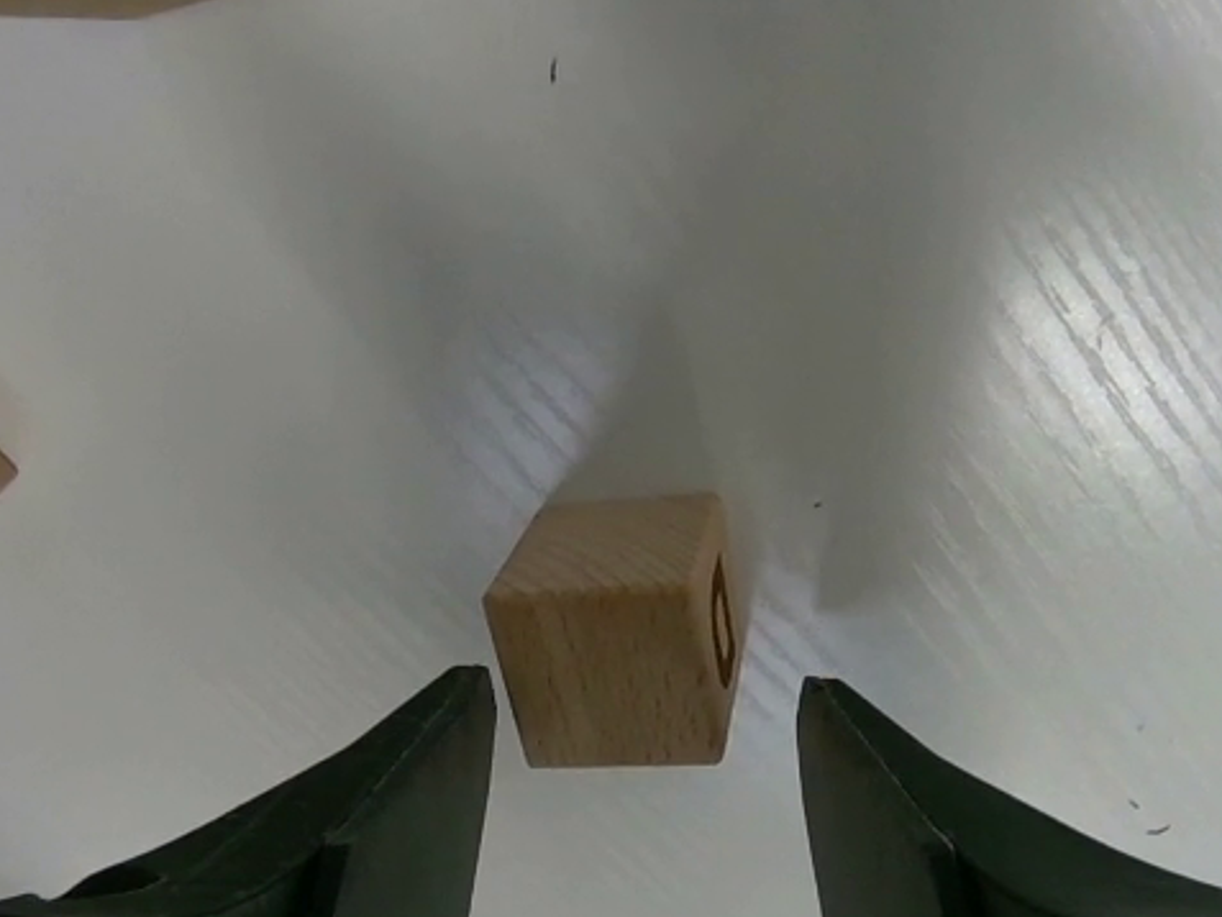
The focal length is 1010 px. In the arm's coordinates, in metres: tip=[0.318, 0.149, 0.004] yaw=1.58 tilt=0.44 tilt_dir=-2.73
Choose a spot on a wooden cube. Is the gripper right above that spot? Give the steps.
Wooden cube: pixel (611, 603)
Where the gripper would land: (635, 704)
Error right in the image ≈ -0.001 m
Error up in the image ≈ 0.022 m
Image right, in the arm's axes = (cos(yaw), sin(yaw)) = (cos(1.58), sin(1.58)) = (-0.009, 1.000)
Image up, in the arm's axes = (-sin(yaw), cos(yaw)) = (-1.000, -0.009)
Move = error right × image right + error up × image up = -0.001 × (-0.009, 1.000) + 0.022 × (-1.000, -0.009) = (-0.022, -0.001) m
Target = tip + move = (0.318, 0.149) + (-0.022, -0.001) = (0.296, 0.148) m
Distance to move = √((-0.022)² + (-0.001)²) = 0.022 m
Lined up (within 0.02 m)? 0.022 ≥ 0.02, so no
